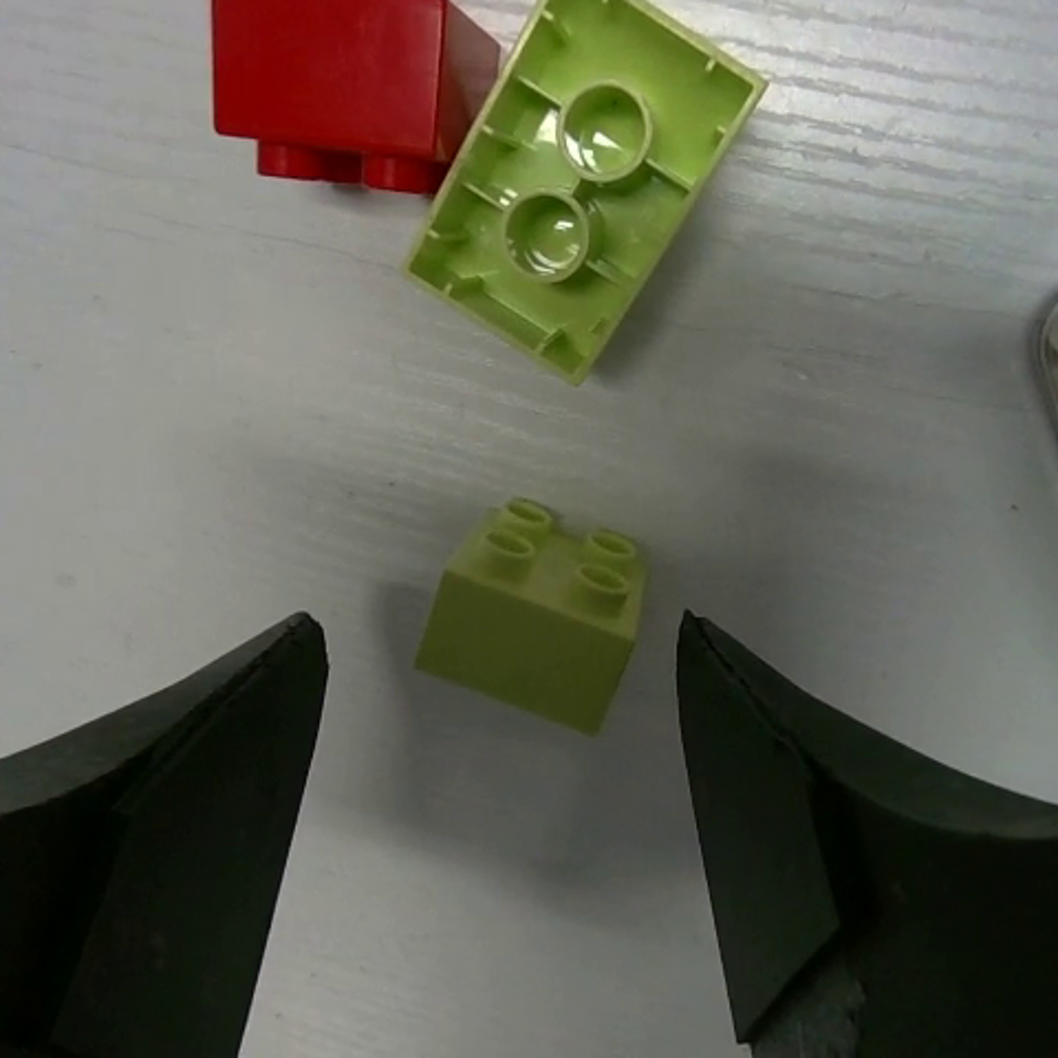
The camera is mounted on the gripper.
Dragging a cursor across the photo from the left edge to the right edge, which would it pass first, the red brick at (349, 91) or the small pale yellow-green brick at (532, 620)?

The red brick

To help someone find the upturned pale brick at (585, 177), should I tell them to look left of the red brick at (349, 91) in the image?

No

